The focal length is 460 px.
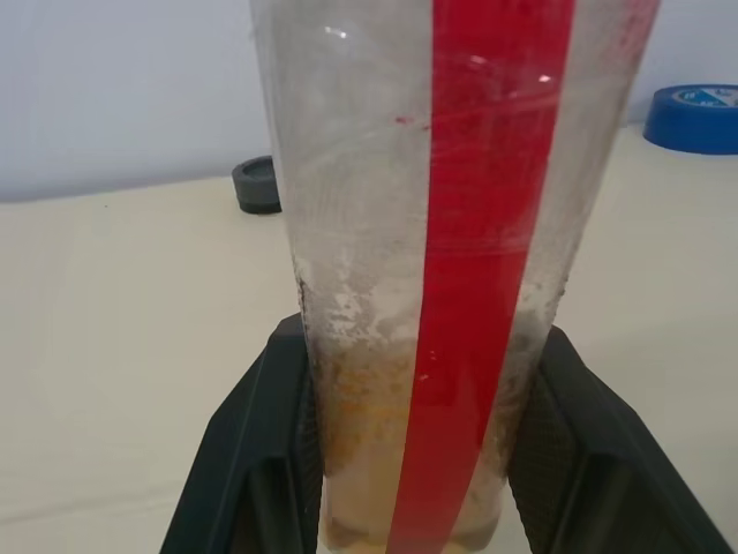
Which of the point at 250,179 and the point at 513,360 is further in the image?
the point at 250,179

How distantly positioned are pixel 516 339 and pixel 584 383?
0.044 ft

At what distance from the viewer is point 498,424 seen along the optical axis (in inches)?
2.67

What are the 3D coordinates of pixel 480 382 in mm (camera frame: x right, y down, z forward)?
(15, 14, 63)

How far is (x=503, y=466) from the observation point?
2.92 inches

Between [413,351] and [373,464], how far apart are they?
2.2 cm

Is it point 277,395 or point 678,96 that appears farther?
point 678,96

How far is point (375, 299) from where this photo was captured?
0.060 m

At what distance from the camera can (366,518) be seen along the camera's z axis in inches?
3.06

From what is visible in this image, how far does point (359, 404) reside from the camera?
0.066 metres

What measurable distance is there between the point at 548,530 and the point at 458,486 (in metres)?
0.014

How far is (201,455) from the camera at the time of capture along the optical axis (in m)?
0.060

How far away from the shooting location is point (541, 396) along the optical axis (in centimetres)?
6.5

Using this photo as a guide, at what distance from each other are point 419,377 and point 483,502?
0.030 metres

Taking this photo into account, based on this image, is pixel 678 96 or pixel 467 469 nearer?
pixel 467 469

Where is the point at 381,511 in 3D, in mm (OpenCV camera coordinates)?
(2, 39, 76)

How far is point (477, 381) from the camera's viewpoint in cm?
6.3

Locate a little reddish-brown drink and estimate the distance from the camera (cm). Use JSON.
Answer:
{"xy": [370, 463], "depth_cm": 7.1}
